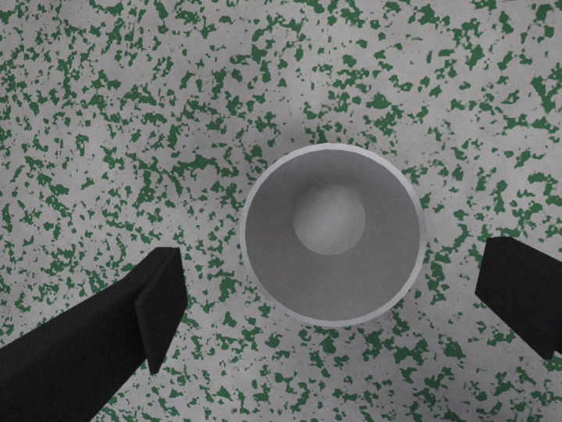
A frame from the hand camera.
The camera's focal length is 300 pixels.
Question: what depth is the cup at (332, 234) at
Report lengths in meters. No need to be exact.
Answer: 0.24

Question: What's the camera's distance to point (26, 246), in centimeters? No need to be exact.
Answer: 29

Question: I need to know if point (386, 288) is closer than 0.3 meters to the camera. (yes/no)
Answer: yes

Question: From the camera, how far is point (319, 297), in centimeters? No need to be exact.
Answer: 17

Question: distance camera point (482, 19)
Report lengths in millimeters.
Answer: 219

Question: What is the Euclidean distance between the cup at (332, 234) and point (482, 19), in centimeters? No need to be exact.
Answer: 19

